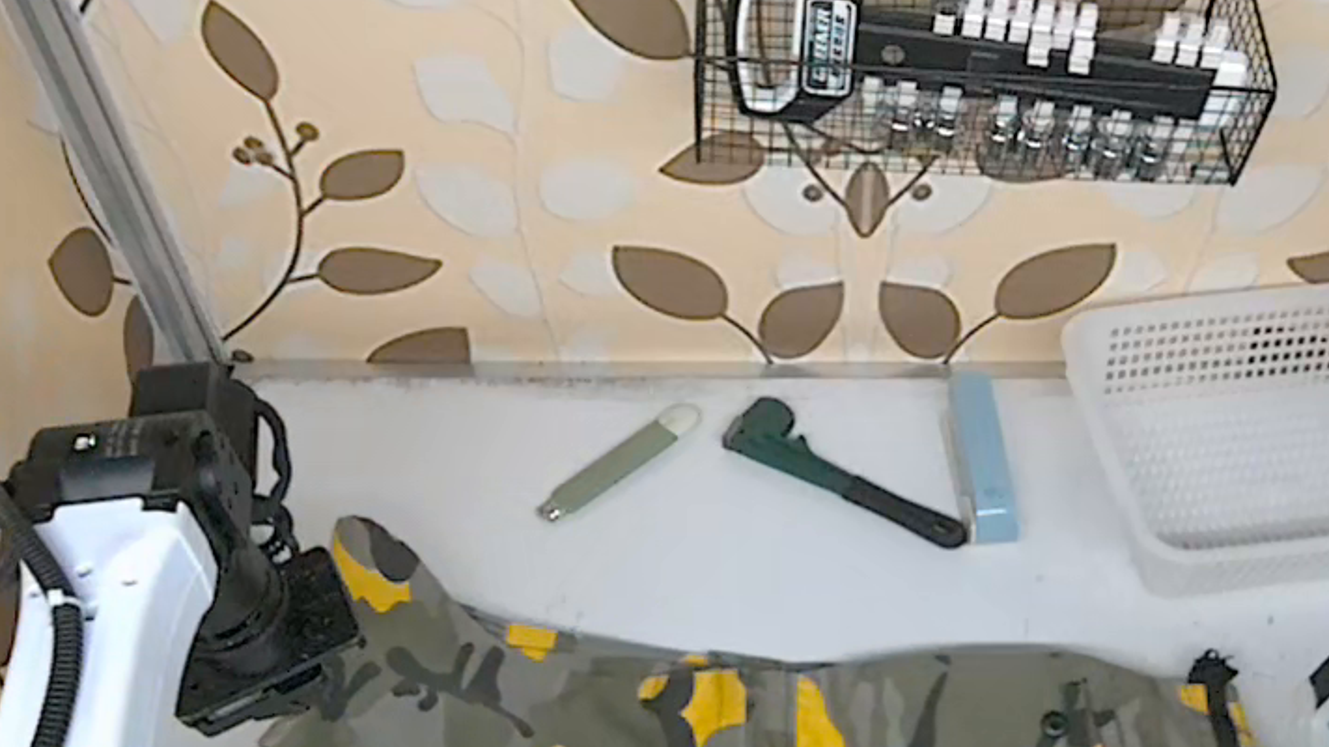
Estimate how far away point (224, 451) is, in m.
0.604
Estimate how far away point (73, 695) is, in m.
0.492
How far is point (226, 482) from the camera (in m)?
0.602
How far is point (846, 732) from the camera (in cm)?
97.0
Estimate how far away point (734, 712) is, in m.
0.942
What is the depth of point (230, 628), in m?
0.668
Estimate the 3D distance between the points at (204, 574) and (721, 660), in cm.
50.5
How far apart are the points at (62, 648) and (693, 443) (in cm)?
71.7
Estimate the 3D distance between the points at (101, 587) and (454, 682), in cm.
41.3
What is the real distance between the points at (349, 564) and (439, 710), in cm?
11.2
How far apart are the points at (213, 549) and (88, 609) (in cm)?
7.4
